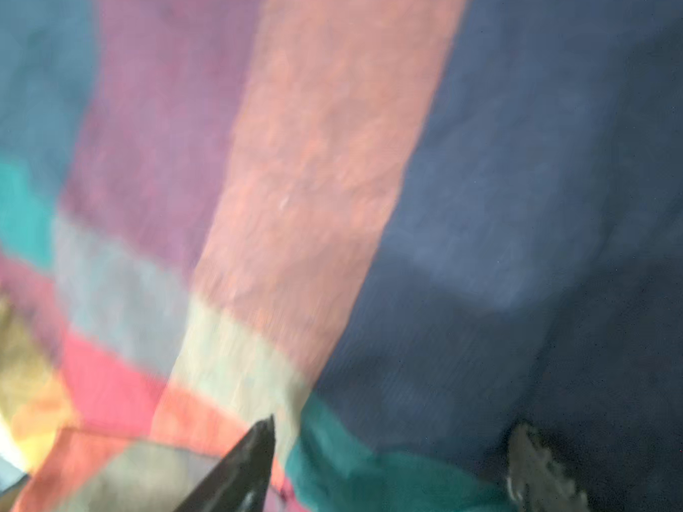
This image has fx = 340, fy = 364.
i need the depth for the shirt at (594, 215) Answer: Roughly 0.067 metres from the viewpoint.
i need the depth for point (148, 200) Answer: Roughly 0.120 metres from the viewpoint.
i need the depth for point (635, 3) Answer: Roughly 0.058 metres from the viewpoint.
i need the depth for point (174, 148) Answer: Roughly 0.110 metres from the viewpoint.
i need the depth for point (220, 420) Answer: Roughly 0.129 metres from the viewpoint.
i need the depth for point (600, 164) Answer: Roughly 0.065 metres from the viewpoint.
